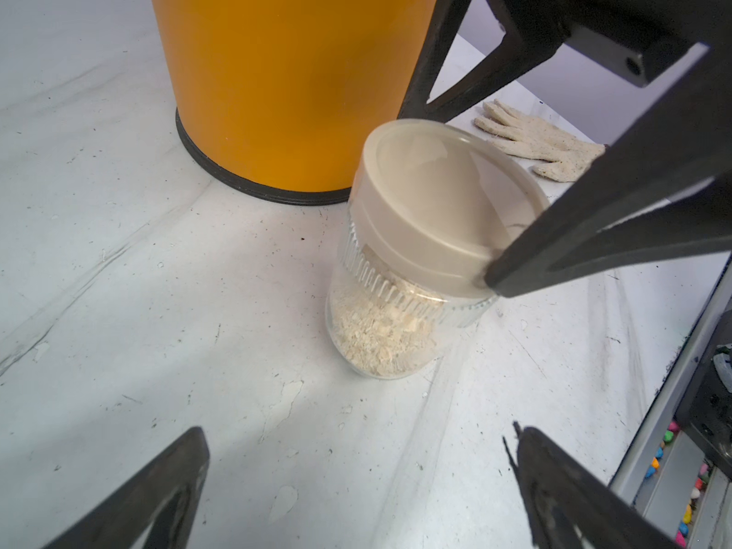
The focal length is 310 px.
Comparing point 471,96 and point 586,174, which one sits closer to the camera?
point 586,174

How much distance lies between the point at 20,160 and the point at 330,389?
0.293 meters

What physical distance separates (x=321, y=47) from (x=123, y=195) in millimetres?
190

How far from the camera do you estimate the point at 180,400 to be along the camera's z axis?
185mm

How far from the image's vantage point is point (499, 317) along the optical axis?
0.893 ft

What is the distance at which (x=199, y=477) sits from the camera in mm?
94

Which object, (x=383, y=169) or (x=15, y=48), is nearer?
(x=383, y=169)

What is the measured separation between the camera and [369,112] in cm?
24.7

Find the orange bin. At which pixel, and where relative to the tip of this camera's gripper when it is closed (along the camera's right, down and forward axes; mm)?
(287,95), offset (-56, -168, 121)

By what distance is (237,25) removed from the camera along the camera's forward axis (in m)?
0.187

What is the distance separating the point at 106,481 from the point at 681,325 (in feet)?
1.626

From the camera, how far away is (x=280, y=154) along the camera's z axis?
0.826 feet

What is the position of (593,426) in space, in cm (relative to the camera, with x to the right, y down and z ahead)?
(17.6, 11.0, 23.9)

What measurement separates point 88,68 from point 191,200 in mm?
201

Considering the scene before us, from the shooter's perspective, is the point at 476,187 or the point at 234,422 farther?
the point at 234,422

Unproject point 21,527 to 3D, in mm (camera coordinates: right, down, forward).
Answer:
(-159, 110, 144)

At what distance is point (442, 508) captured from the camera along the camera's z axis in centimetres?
18.8

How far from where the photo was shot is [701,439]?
0.823 feet
